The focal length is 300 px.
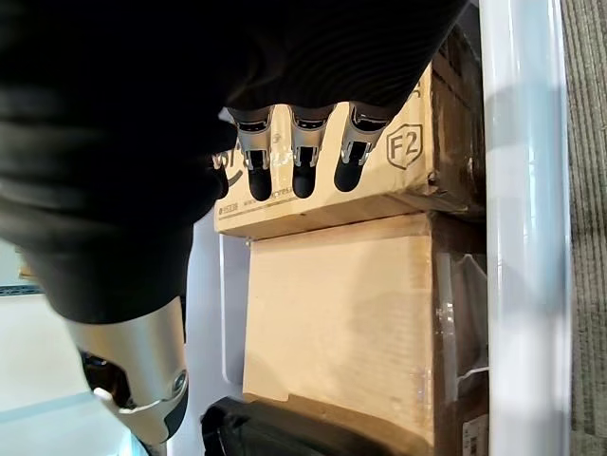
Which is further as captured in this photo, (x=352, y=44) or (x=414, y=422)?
(x=414, y=422)

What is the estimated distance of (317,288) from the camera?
1.108 feet

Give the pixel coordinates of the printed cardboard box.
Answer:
[399,171]

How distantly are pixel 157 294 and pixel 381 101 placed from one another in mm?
81

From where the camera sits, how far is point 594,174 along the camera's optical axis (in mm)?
542

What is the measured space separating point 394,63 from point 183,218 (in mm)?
63

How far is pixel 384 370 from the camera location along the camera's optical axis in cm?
27.9

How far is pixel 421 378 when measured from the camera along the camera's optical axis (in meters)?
0.26

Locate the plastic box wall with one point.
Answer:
(523, 237)

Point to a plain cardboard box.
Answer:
[340, 323]

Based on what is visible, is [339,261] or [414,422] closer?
[414,422]

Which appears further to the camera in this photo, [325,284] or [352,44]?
[325,284]

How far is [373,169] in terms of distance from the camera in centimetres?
24.4

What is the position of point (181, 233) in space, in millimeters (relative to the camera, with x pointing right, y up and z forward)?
(-23, 2, 63)

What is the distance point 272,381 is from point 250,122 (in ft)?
1.11

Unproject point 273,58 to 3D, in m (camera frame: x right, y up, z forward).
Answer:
(-0.003, 0.037, 0.060)

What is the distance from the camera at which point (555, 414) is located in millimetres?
163

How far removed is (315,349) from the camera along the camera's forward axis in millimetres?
337

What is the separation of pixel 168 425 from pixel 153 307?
0.141 feet

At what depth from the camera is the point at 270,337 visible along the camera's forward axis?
0.39 m
